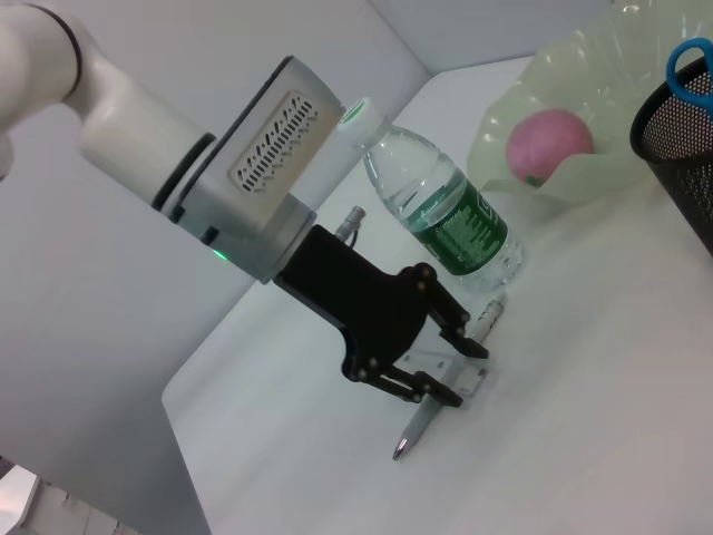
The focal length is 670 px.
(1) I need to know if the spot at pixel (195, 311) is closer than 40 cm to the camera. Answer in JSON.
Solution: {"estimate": false}
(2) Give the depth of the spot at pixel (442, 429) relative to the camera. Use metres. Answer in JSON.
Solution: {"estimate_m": 0.471}
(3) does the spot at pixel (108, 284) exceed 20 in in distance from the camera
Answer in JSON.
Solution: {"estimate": true}
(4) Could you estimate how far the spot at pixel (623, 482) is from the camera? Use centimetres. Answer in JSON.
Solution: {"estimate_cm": 34.9}
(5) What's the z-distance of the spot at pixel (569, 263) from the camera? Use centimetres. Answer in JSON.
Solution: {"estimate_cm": 49.6}
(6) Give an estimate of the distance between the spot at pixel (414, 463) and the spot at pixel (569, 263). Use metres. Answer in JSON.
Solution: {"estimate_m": 0.182}
